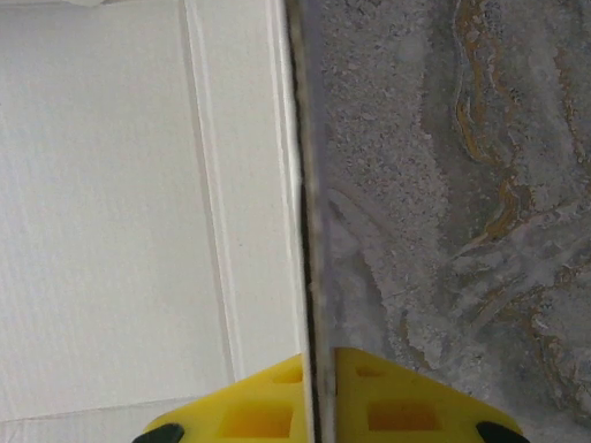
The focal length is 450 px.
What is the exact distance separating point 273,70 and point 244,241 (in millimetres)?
78

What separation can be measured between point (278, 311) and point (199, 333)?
0.040 metres

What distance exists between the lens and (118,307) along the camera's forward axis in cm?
21.9

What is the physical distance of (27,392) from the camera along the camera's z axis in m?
0.229

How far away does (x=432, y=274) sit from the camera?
224 millimetres

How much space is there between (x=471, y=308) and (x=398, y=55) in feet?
0.436

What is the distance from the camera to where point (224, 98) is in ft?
0.633

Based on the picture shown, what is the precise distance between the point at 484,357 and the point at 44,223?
228mm

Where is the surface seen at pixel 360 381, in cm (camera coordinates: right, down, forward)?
(1.1, 2.7, 7.7)

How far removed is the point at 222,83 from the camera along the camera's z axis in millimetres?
191

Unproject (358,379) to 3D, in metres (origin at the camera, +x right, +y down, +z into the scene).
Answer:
(0.011, 0.027, 0.078)

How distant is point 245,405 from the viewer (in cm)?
7.4

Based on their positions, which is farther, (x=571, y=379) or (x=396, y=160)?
(x=571, y=379)

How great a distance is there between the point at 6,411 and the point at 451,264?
9.08 inches

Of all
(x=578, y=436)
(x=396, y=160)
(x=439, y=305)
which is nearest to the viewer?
(x=396, y=160)

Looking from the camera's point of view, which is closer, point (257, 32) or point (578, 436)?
point (257, 32)

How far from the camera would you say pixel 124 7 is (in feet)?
0.595

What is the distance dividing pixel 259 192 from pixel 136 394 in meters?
0.121

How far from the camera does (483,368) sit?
24.1cm

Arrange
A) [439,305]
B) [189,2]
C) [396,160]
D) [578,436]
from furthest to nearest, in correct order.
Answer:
[578,436] → [439,305] → [396,160] → [189,2]

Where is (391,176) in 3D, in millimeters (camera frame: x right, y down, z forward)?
(45, -21, 208)

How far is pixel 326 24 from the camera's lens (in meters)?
0.188

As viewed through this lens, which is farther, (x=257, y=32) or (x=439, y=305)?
(x=439, y=305)
